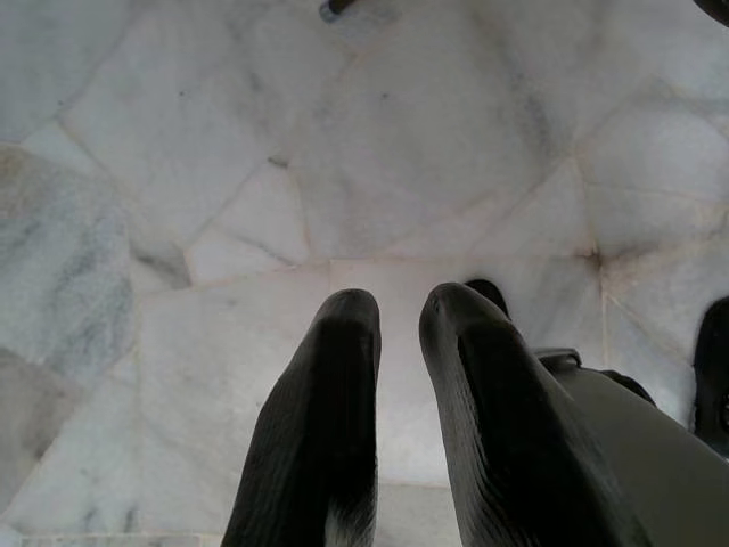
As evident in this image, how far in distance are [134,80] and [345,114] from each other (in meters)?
0.362

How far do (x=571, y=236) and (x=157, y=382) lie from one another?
660mm

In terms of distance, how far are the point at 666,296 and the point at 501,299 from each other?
213 mm

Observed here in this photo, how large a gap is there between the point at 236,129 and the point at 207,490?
56.4cm

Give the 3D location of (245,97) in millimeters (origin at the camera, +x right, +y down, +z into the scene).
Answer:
(-188, -271, 711)

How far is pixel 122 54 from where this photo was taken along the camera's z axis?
0.763m

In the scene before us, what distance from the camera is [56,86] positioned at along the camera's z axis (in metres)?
0.792

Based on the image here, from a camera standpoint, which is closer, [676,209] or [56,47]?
[676,209]

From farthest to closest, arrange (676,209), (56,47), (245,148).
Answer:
1. (56,47)
2. (245,148)
3. (676,209)

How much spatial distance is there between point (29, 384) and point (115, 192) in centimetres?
36.1

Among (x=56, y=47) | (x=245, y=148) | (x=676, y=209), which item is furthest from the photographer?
(x=56, y=47)

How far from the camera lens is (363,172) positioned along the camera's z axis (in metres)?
0.680

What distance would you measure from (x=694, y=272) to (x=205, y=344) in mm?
701

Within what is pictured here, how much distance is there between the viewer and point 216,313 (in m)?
0.722

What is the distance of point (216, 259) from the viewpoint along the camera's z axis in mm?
721

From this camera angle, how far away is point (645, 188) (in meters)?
0.619

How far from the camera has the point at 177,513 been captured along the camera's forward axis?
0.739 metres

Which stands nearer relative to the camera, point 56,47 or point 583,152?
point 583,152

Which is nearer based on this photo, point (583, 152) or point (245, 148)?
point (583, 152)

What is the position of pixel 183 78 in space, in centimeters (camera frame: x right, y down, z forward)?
(-29.1, -31.0, 73.2)

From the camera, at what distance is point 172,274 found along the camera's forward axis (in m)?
0.734

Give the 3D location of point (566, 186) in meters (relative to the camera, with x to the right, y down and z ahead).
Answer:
(0.270, -0.120, 0.632)

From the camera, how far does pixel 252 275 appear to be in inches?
27.99
